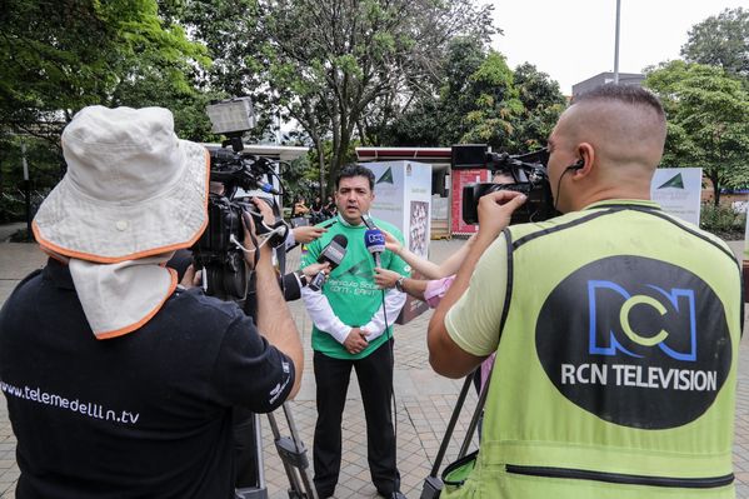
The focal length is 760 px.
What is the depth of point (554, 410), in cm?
157.0
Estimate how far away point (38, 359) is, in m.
1.567
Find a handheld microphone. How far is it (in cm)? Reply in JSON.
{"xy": [331, 258], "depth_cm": 296.4}
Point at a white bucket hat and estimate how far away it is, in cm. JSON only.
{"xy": [125, 188], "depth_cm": 154.4}
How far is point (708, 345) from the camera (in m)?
1.566
